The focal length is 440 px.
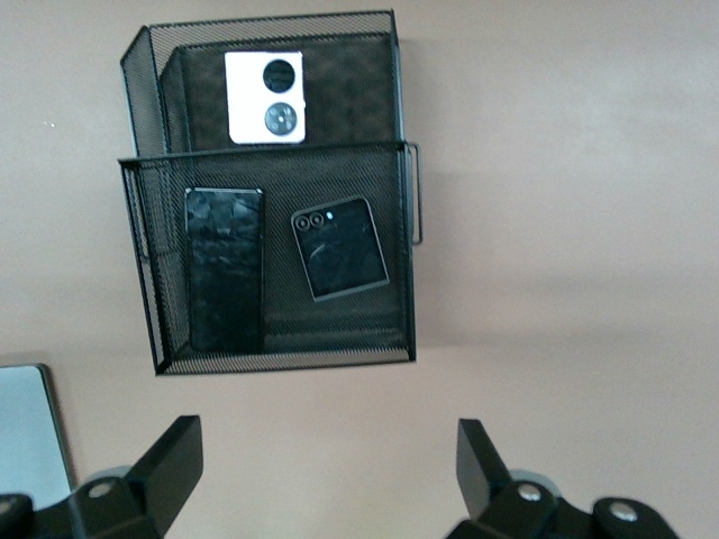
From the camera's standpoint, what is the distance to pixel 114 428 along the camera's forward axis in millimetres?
586

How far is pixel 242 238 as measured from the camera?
1.293 feet

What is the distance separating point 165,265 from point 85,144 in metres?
0.212

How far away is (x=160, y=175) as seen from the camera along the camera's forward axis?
1.343 feet

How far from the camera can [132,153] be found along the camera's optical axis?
1.690 feet

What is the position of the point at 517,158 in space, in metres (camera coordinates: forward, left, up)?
(0.514, -0.184, 0.133)

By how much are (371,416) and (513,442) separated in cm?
19.8

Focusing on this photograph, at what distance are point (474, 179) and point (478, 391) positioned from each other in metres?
0.275

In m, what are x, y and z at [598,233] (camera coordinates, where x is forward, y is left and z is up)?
(0.530, -0.289, 0.047)

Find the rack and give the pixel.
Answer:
(270, 165)

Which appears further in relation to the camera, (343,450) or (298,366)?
(343,450)

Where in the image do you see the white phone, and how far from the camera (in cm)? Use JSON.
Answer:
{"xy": [265, 97], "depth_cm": 45.1}

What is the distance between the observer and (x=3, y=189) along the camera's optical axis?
0.523 metres

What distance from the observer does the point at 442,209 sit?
1.724 feet

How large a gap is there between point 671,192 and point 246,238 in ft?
1.637

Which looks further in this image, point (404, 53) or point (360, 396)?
point (360, 396)

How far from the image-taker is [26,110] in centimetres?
50.5

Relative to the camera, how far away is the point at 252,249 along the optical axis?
396 millimetres

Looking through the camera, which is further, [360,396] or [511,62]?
[360,396]
